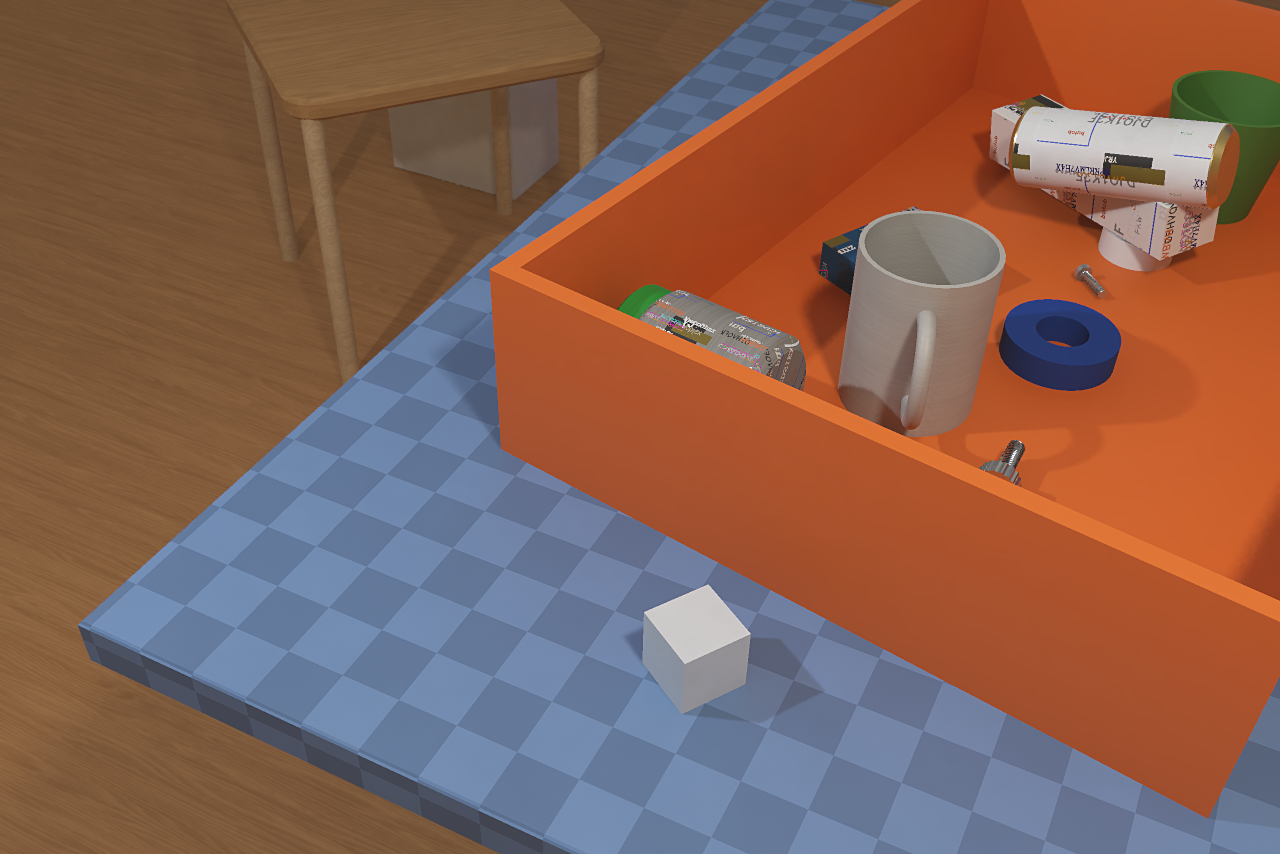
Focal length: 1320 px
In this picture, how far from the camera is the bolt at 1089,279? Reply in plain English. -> 87.3 cm or so.
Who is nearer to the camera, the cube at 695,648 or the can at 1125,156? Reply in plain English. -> The cube is nearer.
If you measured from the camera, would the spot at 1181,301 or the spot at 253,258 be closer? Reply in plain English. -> It looks like the spot at 1181,301 is nearer.
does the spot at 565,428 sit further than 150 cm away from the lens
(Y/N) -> N.
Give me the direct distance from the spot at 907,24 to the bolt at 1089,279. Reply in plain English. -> About 23.0 cm.
